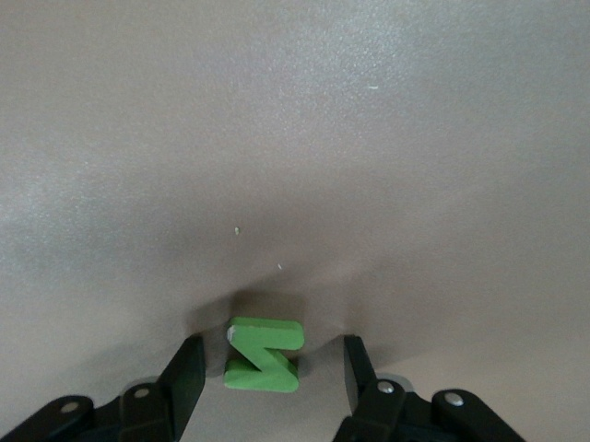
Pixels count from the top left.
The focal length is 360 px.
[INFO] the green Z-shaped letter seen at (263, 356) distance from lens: 14 cm
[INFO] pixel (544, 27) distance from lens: 13 cm
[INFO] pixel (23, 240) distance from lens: 14 cm
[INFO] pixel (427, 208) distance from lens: 14 cm
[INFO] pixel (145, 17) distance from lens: 12 cm
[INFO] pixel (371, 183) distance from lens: 14 cm
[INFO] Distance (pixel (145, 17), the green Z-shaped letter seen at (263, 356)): 13 cm
